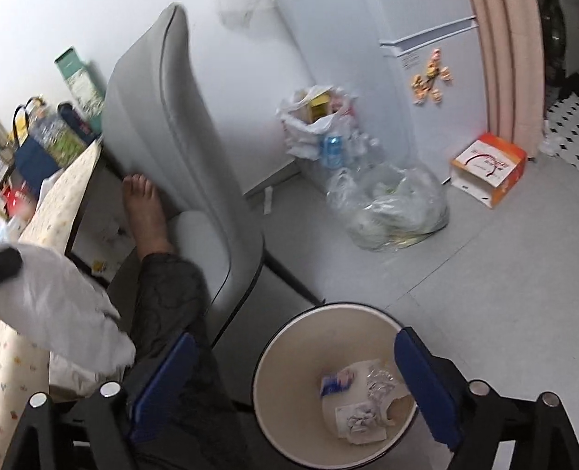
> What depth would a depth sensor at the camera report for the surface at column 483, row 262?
28.5 inches from the camera.
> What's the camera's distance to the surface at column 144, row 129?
I'd say 23.1 inches.
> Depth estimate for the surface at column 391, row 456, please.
The surface at column 391, row 456 sits about 20.4 inches away.
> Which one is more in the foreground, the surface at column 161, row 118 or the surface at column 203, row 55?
Looks like the surface at column 161, row 118.
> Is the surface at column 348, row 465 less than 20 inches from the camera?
Yes.
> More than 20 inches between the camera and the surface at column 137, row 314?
No.
